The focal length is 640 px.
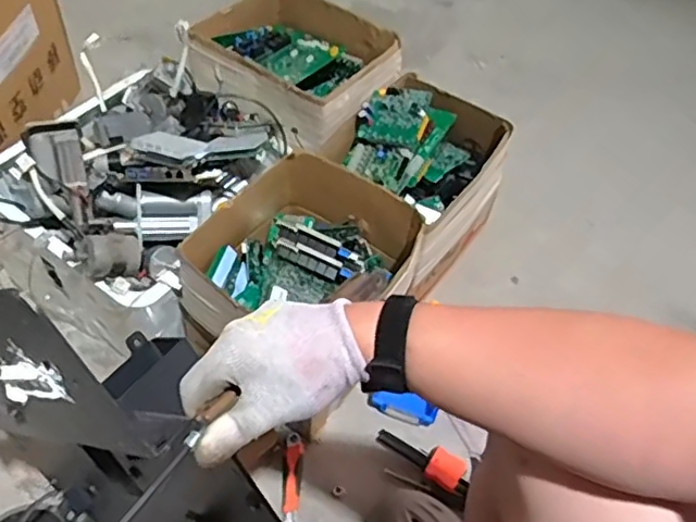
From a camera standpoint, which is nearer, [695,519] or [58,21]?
[695,519]

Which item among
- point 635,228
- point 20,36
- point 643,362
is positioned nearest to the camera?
point 643,362

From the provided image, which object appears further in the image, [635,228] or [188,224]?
[635,228]

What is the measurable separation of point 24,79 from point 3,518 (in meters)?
0.705

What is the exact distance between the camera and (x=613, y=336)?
40.1 cm

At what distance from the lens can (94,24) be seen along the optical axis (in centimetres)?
156.5

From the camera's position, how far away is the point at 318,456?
37.71 inches

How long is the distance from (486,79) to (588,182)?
0.364 m

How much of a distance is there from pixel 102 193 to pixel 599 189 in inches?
47.30

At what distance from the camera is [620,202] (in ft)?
5.167

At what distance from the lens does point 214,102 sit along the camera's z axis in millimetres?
1076

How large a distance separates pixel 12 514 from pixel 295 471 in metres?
0.378

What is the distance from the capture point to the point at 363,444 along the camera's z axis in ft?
3.188

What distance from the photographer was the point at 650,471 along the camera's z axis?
1.220ft

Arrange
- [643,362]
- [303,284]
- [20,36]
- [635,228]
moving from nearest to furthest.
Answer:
[643,362], [303,284], [20,36], [635,228]

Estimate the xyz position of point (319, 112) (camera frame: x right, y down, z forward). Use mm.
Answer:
(-46, -236, 1014)

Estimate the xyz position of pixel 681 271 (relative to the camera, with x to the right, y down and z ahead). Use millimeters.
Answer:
(818, 25, 1568)

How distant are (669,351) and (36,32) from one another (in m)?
1.111

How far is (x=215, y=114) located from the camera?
1078 millimetres

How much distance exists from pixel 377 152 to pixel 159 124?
0.353 meters

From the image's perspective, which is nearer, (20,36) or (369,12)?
(20,36)

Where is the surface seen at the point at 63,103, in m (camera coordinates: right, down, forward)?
(-0.548, -0.303, 1.232)

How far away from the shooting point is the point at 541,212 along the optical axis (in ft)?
4.416
